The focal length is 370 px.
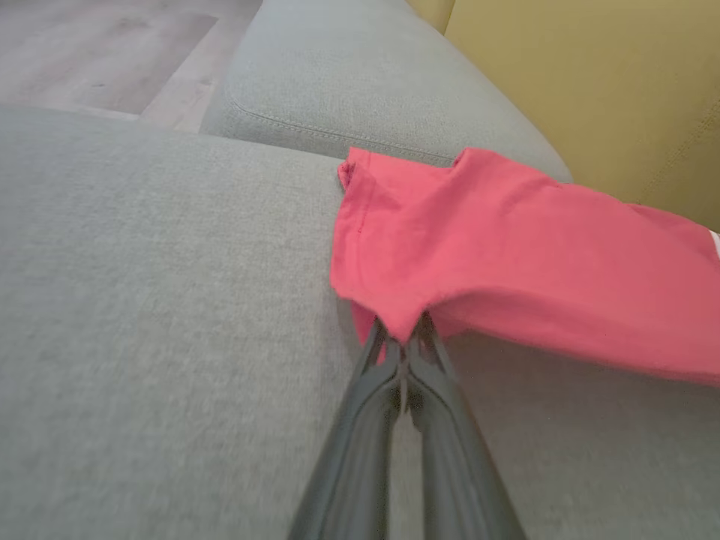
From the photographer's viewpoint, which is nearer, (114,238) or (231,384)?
(231,384)

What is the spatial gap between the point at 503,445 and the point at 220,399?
116 millimetres

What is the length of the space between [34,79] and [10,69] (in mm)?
87

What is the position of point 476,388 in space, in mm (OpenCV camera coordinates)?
(54, 55, 164)

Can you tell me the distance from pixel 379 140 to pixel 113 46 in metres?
1.385

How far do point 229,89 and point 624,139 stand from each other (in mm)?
583

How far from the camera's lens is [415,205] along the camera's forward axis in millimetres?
237

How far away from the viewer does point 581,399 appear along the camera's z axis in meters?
0.171

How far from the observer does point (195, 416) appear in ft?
0.441

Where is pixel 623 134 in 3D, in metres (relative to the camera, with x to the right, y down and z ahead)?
(0.419, -0.218, 0.543)

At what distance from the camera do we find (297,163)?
0.987 ft

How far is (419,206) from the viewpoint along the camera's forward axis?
237 mm

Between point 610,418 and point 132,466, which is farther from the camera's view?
point 610,418

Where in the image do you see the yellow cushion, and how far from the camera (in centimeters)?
[634, 97], 53.3 centimeters

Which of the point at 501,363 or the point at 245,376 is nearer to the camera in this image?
the point at 245,376

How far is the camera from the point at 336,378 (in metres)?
0.156

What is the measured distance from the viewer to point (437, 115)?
52.8cm

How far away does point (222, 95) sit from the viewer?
484 millimetres
